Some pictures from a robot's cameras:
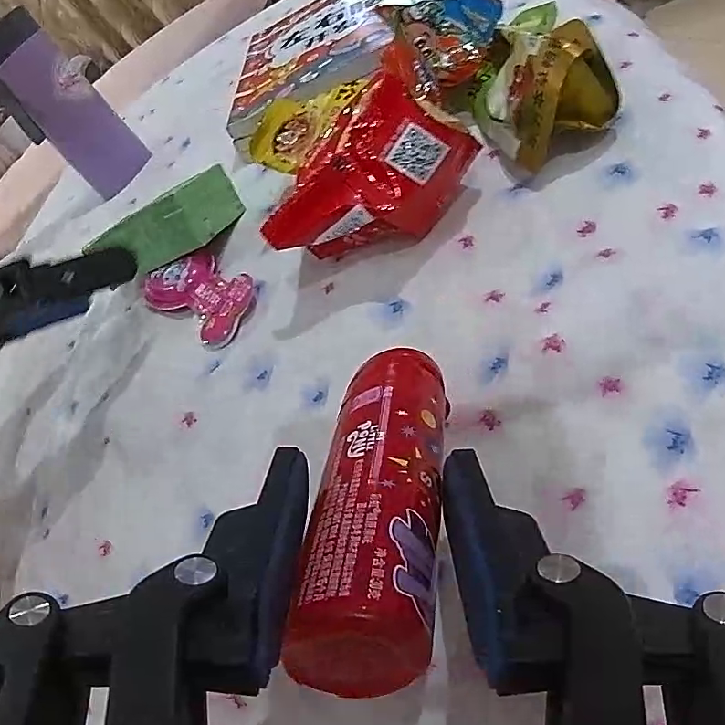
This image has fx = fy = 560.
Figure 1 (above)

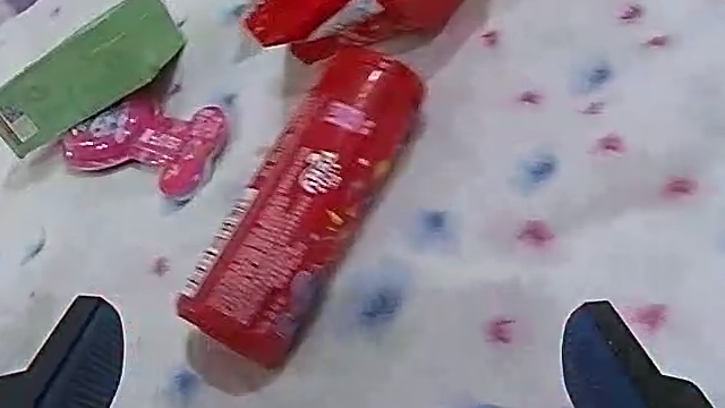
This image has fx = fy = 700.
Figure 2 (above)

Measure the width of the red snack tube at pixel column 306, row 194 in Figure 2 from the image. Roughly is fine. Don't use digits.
three centimetres

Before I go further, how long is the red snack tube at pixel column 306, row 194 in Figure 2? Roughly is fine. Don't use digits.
nine centimetres

